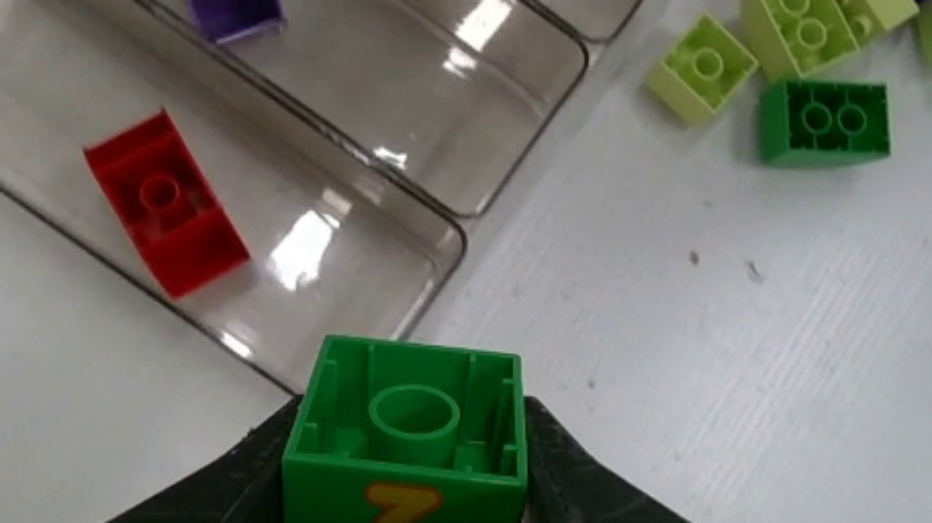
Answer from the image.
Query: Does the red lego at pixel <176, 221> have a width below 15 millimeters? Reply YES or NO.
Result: NO.
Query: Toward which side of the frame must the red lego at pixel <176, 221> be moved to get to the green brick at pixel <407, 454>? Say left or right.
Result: Right.
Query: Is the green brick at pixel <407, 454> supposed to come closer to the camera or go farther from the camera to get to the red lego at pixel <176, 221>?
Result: Farther.
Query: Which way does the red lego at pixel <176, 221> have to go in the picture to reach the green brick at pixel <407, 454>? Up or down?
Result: Down.
